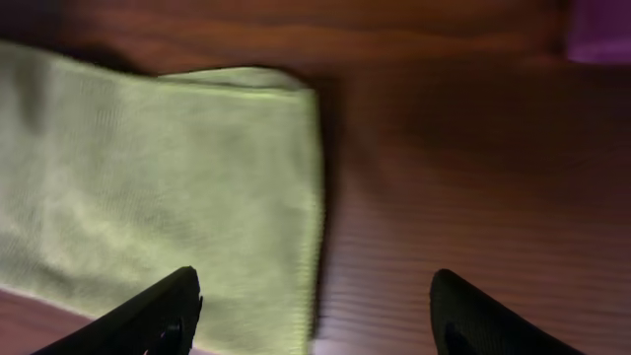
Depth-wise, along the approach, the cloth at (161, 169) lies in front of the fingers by 99 mm.
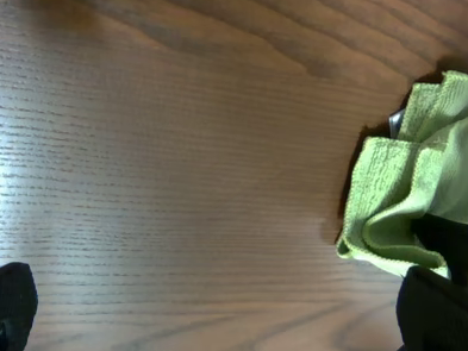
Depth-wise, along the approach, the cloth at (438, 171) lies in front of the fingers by 153 mm.
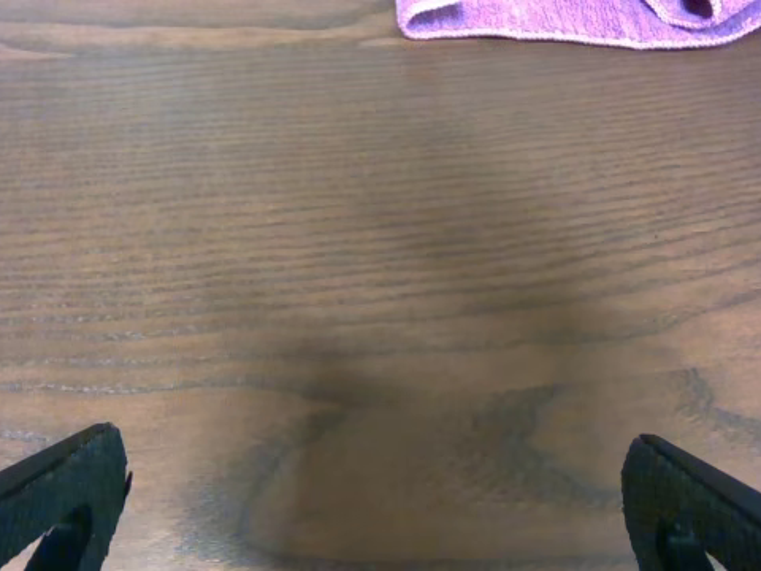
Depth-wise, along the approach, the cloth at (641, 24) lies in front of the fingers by 233 mm.
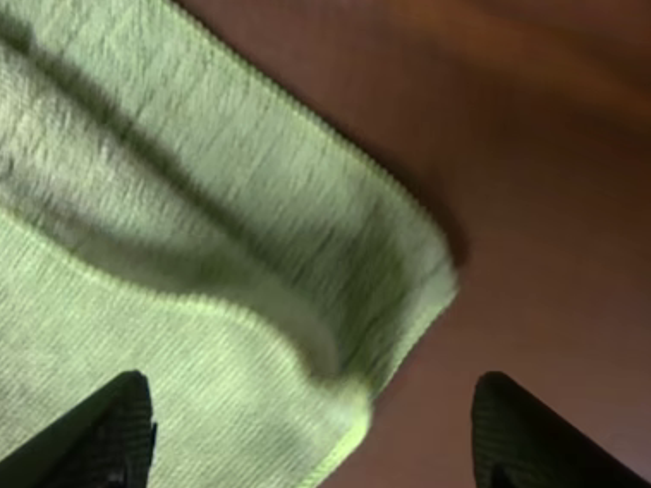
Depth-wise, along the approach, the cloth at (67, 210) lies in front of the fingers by 71 mm.
